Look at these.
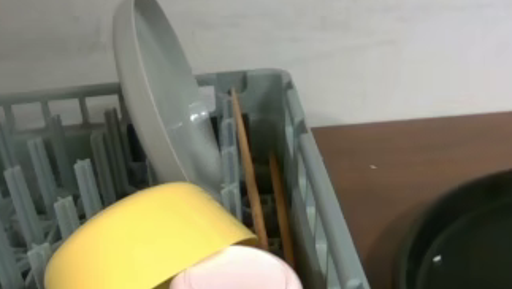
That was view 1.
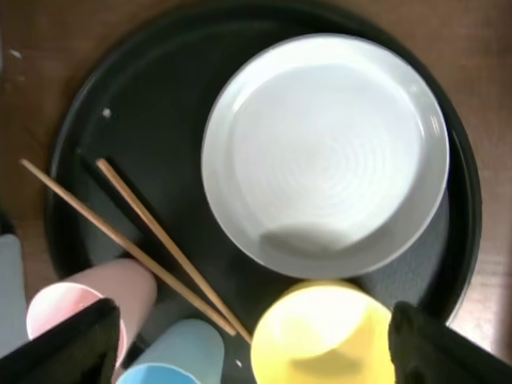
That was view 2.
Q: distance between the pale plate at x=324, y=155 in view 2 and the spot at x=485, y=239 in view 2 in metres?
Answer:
~0.149 m
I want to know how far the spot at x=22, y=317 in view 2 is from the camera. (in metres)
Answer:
~0.347 m
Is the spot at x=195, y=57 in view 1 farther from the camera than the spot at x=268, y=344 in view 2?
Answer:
yes
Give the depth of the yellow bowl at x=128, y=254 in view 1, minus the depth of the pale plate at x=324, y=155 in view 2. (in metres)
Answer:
-0.068 m
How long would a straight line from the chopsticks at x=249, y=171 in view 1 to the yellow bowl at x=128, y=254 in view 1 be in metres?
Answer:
~0.243 m
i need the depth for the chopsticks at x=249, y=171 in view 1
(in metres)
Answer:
~0.453 m
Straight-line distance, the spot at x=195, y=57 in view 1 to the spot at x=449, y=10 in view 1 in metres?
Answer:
~0.277 m
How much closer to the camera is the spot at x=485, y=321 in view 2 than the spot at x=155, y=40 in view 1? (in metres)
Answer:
0.127 m
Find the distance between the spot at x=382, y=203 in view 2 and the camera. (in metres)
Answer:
~0.283 m
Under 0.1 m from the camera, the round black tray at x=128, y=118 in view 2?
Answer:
no
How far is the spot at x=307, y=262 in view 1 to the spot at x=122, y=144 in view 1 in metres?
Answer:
~0.255 m
